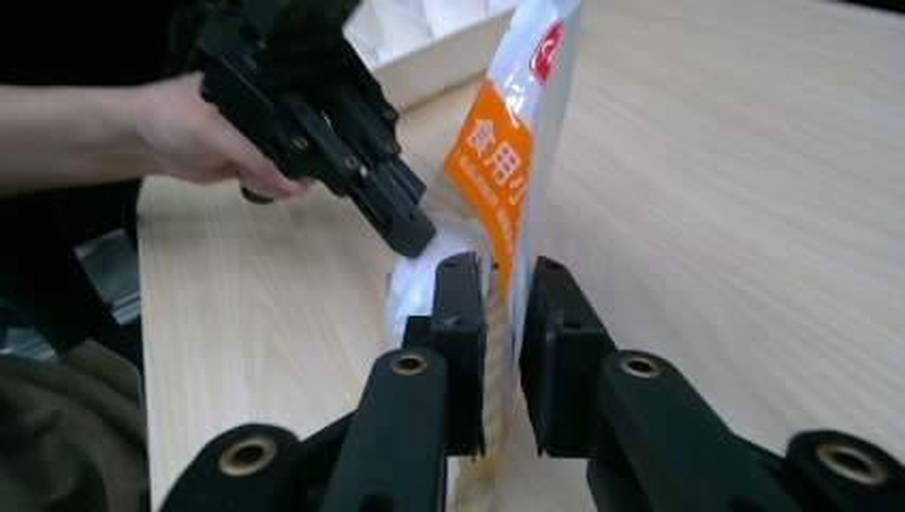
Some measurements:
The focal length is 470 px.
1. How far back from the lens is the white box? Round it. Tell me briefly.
Around 0.37 meters.
